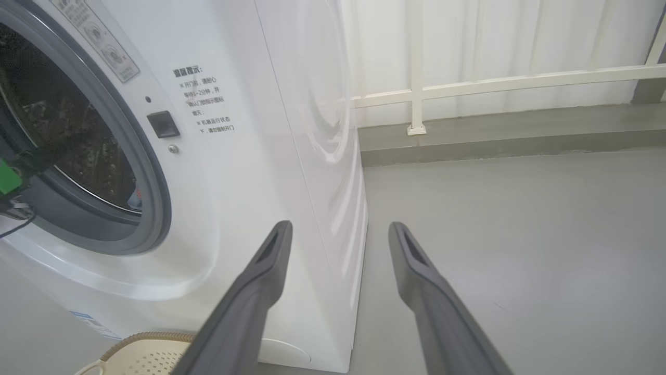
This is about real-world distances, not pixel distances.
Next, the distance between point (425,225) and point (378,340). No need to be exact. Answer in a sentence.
I get 368 millimetres.
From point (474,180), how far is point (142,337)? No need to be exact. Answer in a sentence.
They're about 988 millimetres apart.
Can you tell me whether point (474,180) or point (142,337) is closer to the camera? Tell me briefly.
Point (142,337), by the look of it.
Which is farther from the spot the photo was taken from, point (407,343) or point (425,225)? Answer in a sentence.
Point (425,225) is farther.
